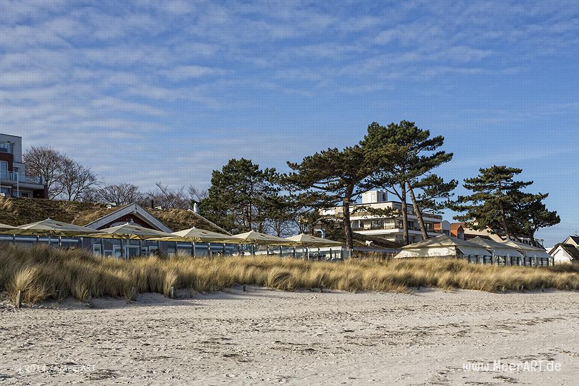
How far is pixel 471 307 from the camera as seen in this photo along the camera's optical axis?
1700cm

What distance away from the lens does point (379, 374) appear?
25.9 feet

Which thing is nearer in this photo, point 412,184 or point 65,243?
point 65,243

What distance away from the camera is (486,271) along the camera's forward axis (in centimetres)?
2656

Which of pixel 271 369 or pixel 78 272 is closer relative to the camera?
pixel 271 369

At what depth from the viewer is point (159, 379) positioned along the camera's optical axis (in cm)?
723

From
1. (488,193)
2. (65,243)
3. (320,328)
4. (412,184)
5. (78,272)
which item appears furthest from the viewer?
(488,193)

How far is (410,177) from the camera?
44156mm

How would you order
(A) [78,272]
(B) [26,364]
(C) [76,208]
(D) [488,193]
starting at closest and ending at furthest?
(B) [26,364], (A) [78,272], (C) [76,208], (D) [488,193]

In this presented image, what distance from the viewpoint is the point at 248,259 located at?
20.9m

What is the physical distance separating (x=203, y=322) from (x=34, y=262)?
4.99 meters

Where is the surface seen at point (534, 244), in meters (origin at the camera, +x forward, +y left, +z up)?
(66.12, -24.55, -5.16)

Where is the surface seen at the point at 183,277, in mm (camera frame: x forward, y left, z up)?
(15422, 2472, -1979)

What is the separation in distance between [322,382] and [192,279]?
858 centimetres

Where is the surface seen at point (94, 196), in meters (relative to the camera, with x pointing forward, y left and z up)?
(69.50, 20.53, -0.35)

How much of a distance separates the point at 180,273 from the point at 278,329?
484 centimetres

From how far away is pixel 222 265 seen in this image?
59.9 ft

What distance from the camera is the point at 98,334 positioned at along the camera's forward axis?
32.2 ft

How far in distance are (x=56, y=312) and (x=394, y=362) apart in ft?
20.1

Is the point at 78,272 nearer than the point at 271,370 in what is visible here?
No

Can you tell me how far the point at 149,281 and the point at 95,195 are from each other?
57.9 metres

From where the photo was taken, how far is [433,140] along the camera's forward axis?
5072 cm

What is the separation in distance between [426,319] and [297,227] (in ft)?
166
